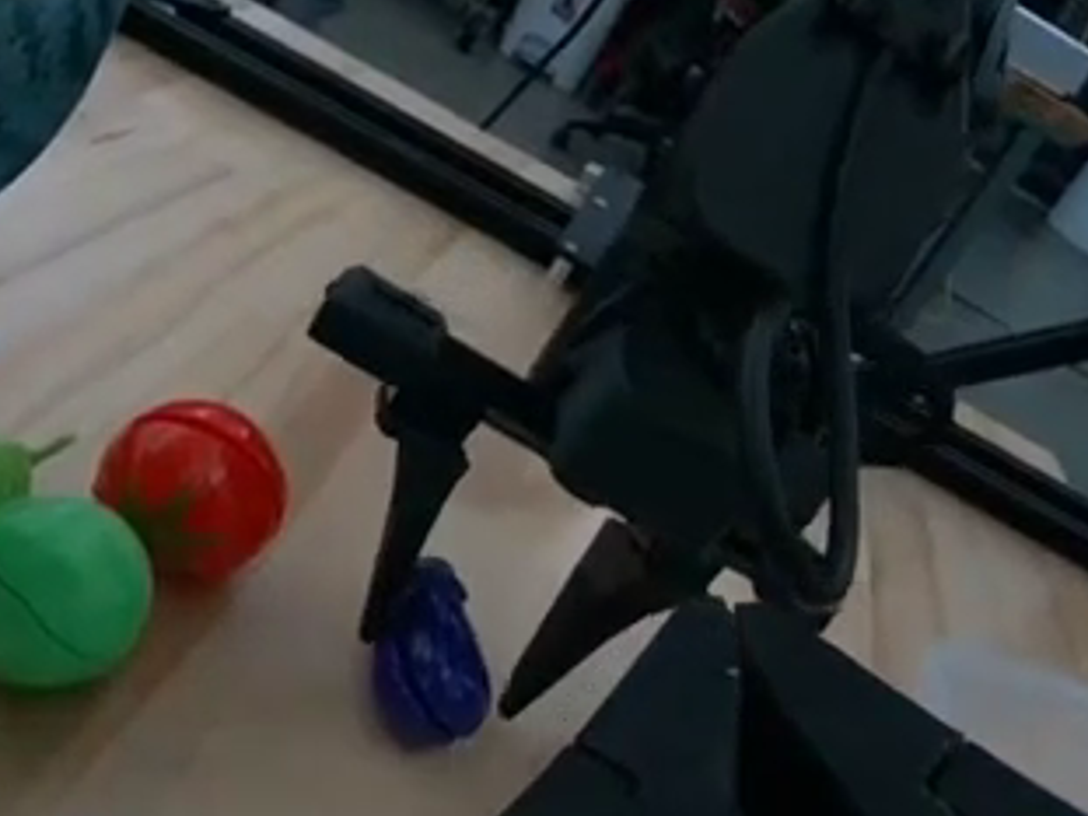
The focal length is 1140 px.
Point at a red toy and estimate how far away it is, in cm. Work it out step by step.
Pixel: (190, 478)
Opposite edges: (140, 418), (255, 554)
Span in pixels = sqrt((255 - 140)^2 + (554 - 418)^2) = 178 px
Actual span: about 5.2 cm
Depth = focal length * actual span / span in pixels = 1140 * 5.2 / 178 = 33.3 cm
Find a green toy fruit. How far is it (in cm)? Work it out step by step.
Pixel: (50, 576)
Opposite edges: (48, 499), (48, 688)
Span in pixels = 688 - 499 = 189 px
Actual span: about 4.8 cm
Depth = focal length * actual span / span in pixels = 1140 * 4.8 / 189 = 29.0 cm
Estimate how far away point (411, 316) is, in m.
0.314
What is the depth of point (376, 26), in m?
3.670
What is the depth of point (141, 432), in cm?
33.1
